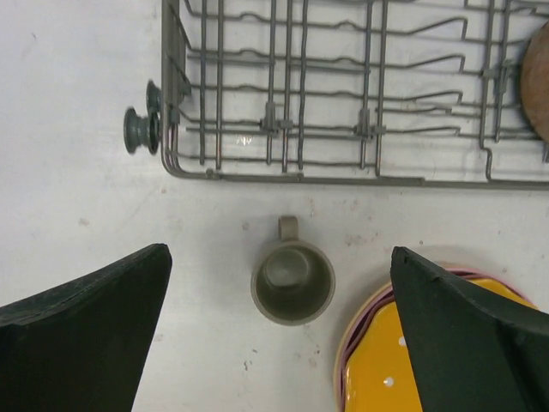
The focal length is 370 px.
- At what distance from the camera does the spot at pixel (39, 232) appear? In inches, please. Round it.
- 13 in
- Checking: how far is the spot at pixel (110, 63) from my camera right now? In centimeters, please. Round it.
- 31 cm
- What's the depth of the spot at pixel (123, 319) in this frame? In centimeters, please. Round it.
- 11 cm
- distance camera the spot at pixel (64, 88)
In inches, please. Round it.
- 12 in
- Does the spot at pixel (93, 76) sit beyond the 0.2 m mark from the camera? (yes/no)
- yes
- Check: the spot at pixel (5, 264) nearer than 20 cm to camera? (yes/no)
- no
